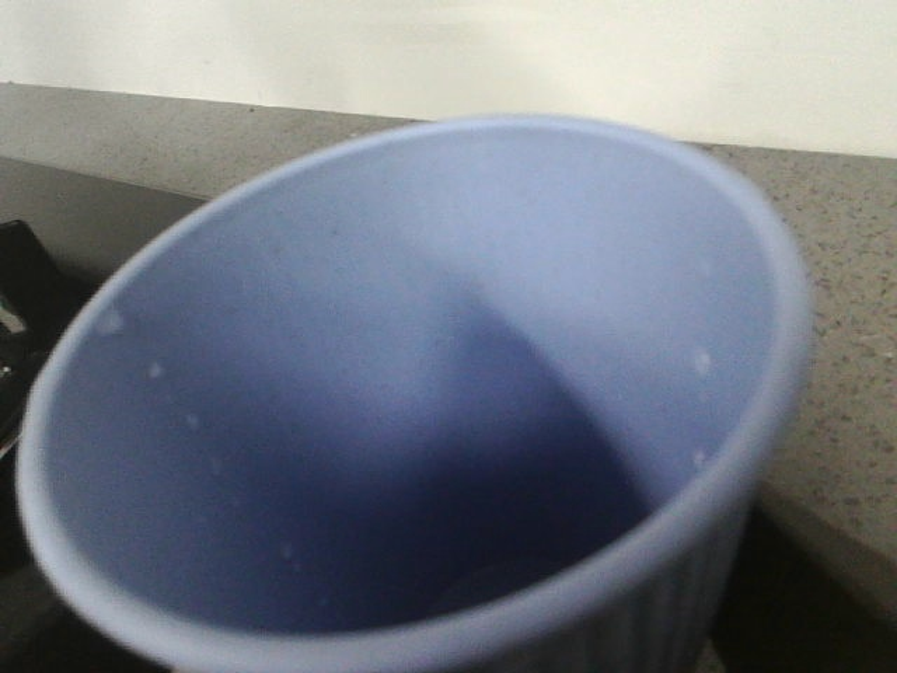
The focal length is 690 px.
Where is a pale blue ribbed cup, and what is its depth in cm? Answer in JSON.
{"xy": [437, 403], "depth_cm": 12.3}
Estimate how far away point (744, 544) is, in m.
0.084
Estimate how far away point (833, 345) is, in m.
0.209
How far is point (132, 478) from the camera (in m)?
0.083
